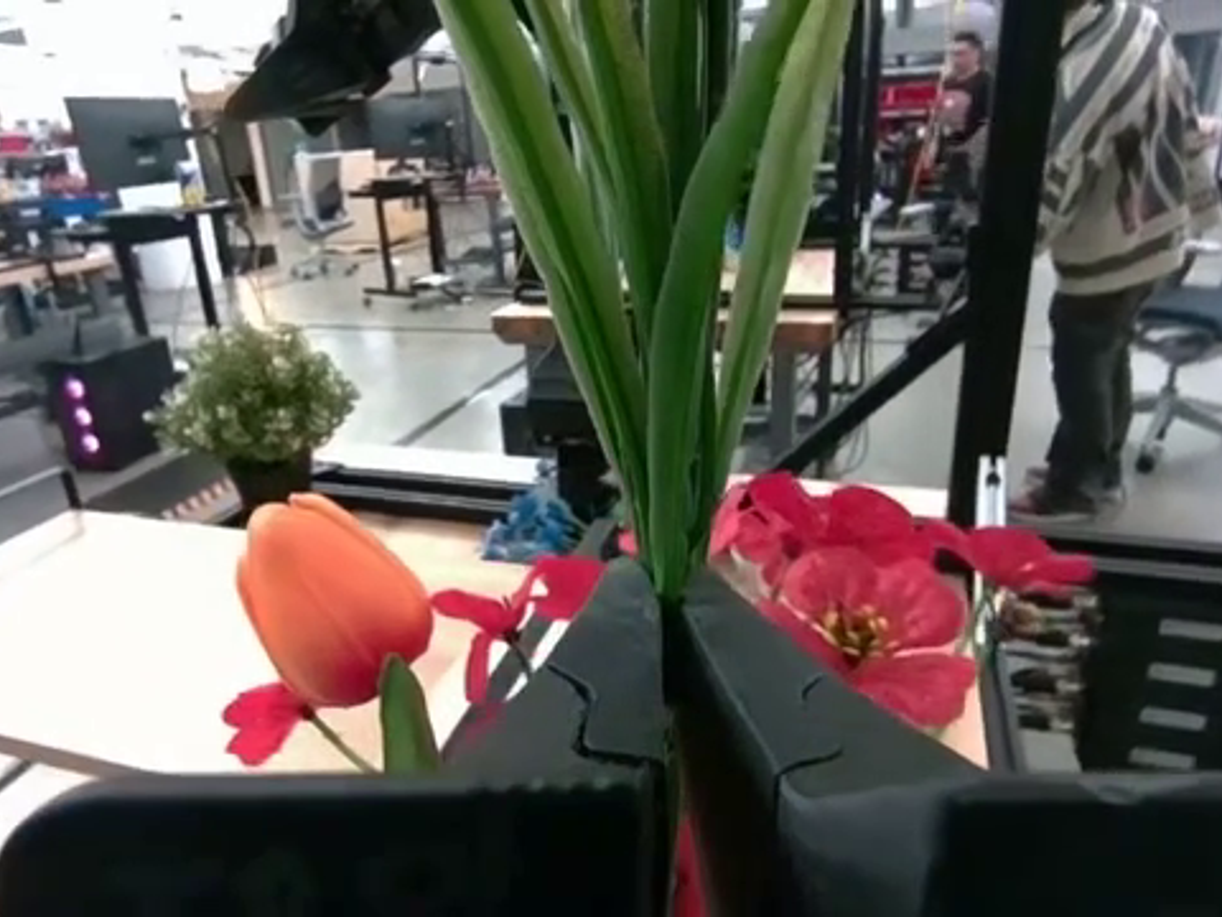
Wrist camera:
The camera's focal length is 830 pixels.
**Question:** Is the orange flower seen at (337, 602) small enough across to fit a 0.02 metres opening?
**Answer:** no

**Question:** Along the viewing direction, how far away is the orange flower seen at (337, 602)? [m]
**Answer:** approximately 0.154 metres

